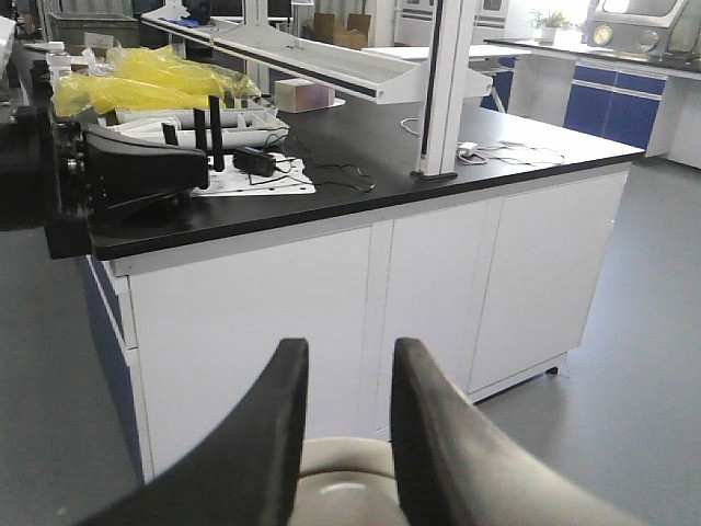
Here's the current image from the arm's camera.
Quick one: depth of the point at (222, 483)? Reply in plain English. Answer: The depth of the point at (222, 483) is 6.7 centimetres.
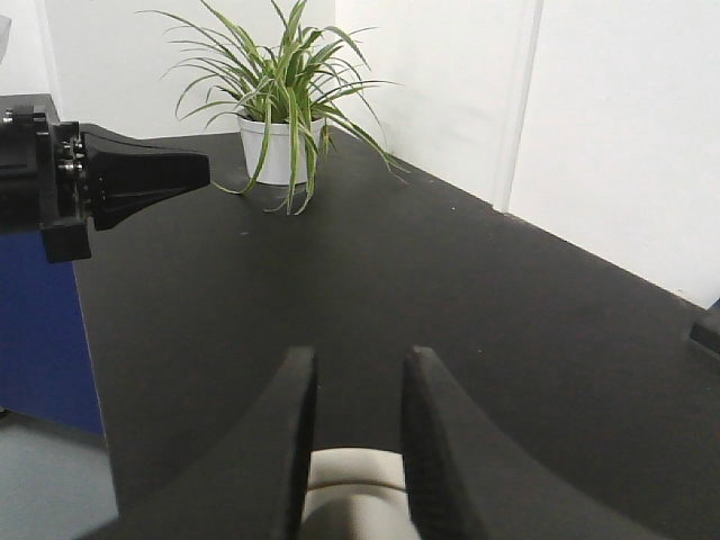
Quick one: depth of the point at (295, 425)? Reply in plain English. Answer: The depth of the point at (295, 425) is 8.5 centimetres.
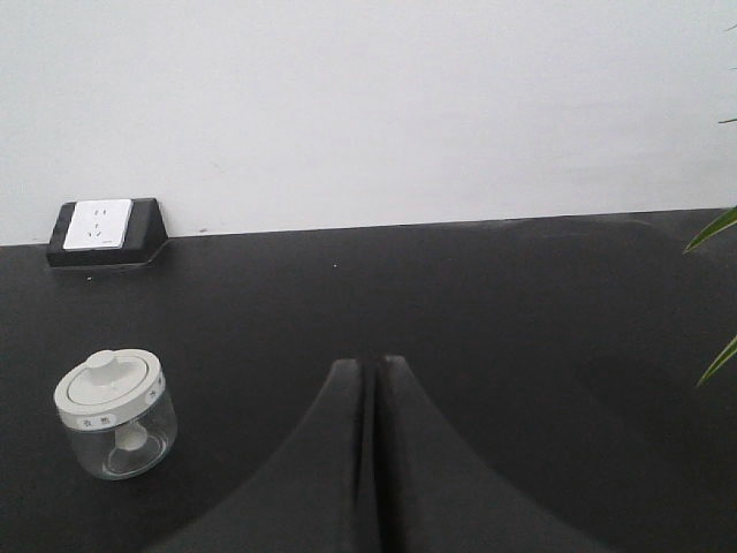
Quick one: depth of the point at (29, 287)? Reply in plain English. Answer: The depth of the point at (29, 287) is 79.2 centimetres.
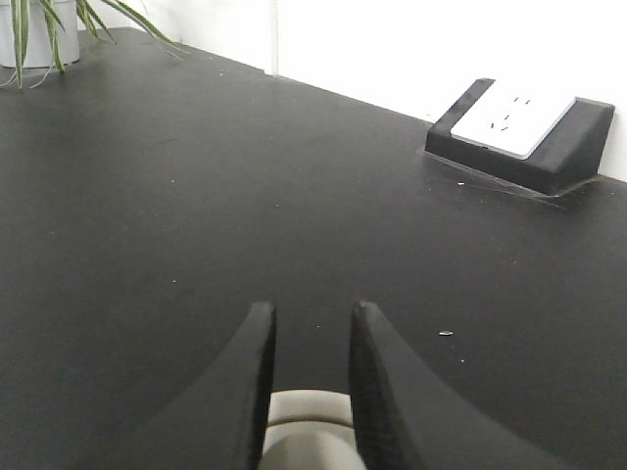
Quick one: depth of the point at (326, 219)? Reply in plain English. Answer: The depth of the point at (326, 219) is 40.8 centimetres.
